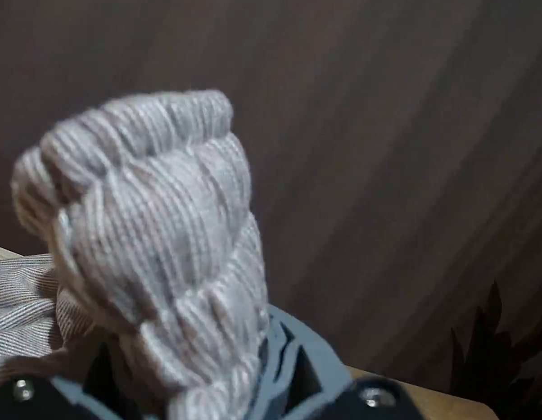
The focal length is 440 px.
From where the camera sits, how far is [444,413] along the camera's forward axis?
552 millimetres

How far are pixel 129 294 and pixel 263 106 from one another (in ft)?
2.682

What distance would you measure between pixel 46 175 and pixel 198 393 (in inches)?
2.01

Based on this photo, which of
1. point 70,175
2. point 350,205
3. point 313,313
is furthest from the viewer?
point 313,313

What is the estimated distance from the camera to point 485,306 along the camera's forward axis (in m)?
1.202

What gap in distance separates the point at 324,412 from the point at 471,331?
4.572ft

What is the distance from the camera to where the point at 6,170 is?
2.660ft

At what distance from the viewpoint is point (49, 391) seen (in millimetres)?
77

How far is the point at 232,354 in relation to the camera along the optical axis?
0.088m

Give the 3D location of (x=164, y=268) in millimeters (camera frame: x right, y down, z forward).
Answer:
(-19, 11, 80)

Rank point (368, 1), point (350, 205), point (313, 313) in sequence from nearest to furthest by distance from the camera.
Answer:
point (368, 1), point (350, 205), point (313, 313)

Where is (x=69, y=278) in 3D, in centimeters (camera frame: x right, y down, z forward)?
(-3.7, 1.3, 7.8)

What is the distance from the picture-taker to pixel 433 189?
105.2cm

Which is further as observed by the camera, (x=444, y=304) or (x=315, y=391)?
(x=444, y=304)

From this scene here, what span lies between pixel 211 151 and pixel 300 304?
1.076 metres

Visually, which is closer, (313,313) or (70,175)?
(70,175)

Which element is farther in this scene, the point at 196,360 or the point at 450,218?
the point at 450,218

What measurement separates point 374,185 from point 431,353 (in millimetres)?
635

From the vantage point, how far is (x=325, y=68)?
855 millimetres

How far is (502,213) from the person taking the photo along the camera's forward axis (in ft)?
3.737

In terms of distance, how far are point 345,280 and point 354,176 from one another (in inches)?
11.33

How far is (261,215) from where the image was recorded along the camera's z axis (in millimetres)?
983

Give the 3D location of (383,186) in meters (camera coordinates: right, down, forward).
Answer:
(0.259, -0.052, 1.018)
